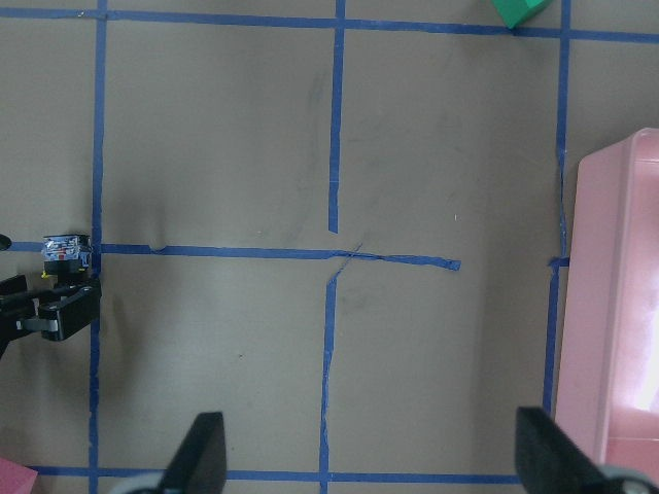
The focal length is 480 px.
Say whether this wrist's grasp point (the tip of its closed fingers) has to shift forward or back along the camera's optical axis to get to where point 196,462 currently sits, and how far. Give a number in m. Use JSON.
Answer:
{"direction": "back", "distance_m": 0.044}

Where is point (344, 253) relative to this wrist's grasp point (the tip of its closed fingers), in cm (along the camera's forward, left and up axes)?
(33.9, -0.2, 5.3)

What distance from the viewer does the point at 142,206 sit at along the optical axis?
1.613 feet

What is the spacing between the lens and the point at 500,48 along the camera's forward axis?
0.494 metres

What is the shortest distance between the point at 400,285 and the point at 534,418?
368 mm

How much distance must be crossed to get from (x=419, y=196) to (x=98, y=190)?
33.1 centimetres

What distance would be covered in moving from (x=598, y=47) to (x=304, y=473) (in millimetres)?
546

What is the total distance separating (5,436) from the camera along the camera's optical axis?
499 mm

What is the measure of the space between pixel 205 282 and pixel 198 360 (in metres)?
0.083

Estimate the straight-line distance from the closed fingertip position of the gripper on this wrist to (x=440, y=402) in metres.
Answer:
0.380

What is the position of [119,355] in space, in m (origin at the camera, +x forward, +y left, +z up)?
(0.498, 0.220, -0.112)

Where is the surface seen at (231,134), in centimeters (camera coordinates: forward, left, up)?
(49.0, 10.2, 11.7)

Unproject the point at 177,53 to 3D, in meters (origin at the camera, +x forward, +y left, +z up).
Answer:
(0.485, 0.156, 0.199)

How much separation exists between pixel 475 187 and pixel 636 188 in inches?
6.78

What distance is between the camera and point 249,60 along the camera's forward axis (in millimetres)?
487

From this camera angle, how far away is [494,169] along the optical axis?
1.640 feet

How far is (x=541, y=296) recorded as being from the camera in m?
0.508

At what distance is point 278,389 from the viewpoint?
0.504m

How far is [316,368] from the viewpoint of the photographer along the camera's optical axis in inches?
19.86

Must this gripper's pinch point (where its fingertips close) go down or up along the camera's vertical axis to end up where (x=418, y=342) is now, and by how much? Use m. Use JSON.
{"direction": "down", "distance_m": 0.041}

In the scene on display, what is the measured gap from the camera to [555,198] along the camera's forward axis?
50.3cm

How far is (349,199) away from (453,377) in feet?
0.719
